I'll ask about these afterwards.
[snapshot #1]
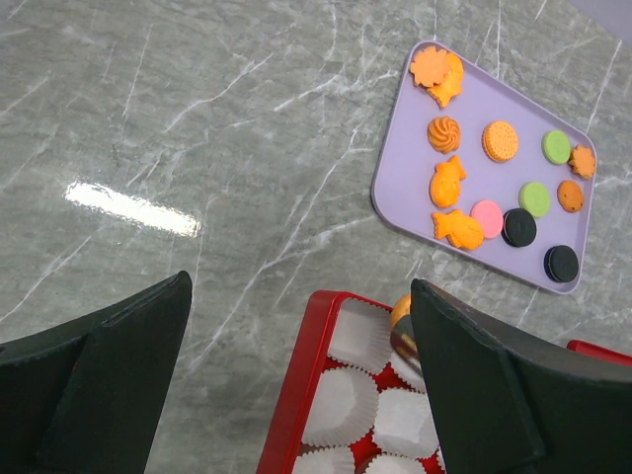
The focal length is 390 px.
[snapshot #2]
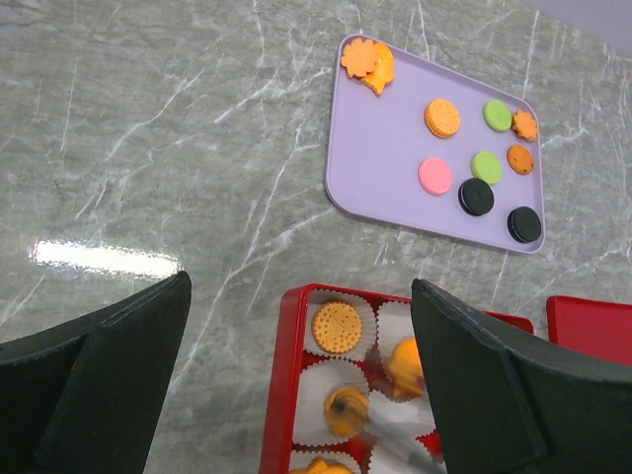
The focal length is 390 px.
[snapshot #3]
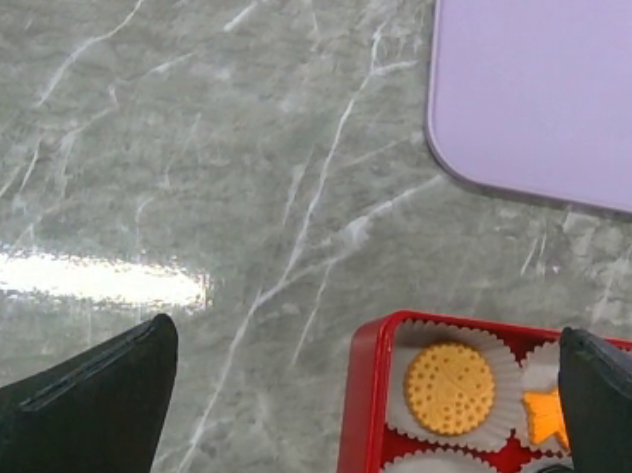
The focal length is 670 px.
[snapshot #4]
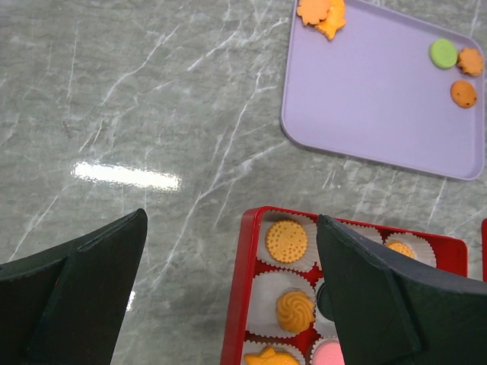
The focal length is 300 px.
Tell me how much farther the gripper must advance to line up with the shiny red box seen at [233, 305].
15 millimetres
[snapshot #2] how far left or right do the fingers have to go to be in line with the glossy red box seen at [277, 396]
left 24 millimetres
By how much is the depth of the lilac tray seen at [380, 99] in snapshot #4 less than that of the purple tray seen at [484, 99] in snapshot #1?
62 millimetres
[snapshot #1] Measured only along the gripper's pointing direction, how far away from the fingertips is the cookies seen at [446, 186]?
228 millimetres
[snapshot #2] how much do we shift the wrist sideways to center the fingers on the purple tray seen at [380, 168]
right 76 millimetres
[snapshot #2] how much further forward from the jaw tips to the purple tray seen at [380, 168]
255 millimetres
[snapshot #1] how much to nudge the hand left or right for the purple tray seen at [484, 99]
right 207 millimetres
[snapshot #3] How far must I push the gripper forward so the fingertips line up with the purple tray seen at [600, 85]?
279 millimetres
